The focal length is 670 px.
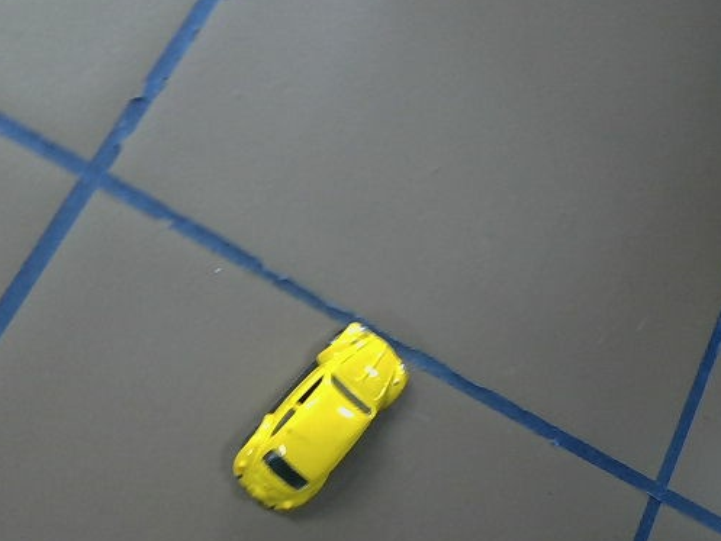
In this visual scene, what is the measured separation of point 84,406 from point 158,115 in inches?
6.32

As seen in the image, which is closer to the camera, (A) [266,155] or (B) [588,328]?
(A) [266,155]

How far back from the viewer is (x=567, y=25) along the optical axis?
1.476ft

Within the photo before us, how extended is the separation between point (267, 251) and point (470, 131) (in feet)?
0.489

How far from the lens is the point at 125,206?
368 mm

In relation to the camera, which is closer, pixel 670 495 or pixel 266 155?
pixel 266 155

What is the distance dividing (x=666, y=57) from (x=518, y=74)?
0.118 meters

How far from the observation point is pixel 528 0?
444 mm

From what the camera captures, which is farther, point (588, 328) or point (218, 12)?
point (588, 328)

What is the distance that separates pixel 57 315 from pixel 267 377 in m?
0.113

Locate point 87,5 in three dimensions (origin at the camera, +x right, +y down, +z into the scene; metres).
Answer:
(-0.148, -0.144, 0.376)

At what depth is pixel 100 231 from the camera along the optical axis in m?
0.364

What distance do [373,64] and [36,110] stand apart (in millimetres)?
188

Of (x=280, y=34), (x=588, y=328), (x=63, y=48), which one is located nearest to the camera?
(x=63, y=48)

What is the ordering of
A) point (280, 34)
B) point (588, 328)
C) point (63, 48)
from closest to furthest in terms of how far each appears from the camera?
point (63, 48)
point (280, 34)
point (588, 328)

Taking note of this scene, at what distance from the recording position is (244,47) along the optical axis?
39.5 cm

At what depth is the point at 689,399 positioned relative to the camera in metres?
0.439

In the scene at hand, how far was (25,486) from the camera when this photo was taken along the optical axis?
0.341m

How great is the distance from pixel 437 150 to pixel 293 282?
0.122 metres

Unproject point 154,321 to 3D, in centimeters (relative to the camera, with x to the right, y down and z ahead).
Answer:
(-11.0, 2.7, 36.5)

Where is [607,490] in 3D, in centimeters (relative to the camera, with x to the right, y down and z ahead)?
(15.6, 13.9, 41.6)

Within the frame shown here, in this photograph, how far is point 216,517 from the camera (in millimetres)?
361

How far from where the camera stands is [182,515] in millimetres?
357
